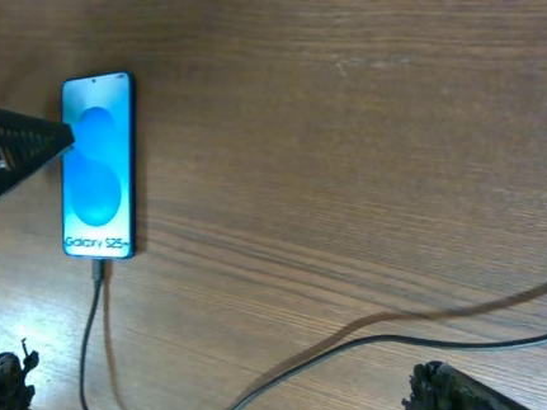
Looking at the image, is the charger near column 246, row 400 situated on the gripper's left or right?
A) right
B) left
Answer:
A
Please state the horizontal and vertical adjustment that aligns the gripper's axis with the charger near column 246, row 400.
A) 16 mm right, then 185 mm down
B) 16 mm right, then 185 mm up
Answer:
A
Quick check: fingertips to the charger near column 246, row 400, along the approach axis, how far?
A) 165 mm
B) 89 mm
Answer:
A
